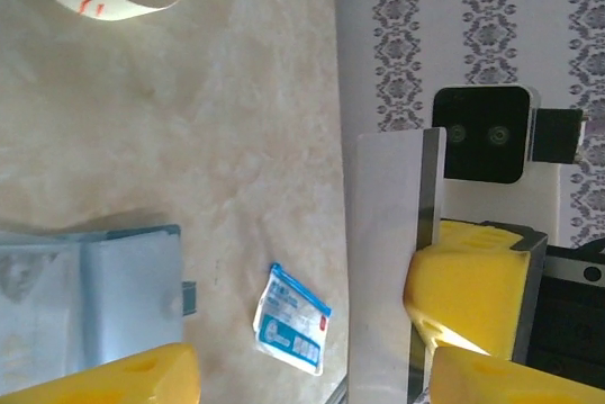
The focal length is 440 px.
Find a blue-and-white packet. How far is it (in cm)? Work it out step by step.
Pixel: (291, 317)
Opposite edges: (282, 360), (307, 288)
Size in the image = sqrt((307 - 282)^2 + (360 - 288)^2) = 76 px
Actual size: about 8.7 cm
Depth = focal length * actual size / size in the image = 440 * 8.7 / 76 = 50.4 cm
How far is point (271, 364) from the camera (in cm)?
44.1
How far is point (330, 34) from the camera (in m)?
0.61
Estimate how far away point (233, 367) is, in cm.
38.0
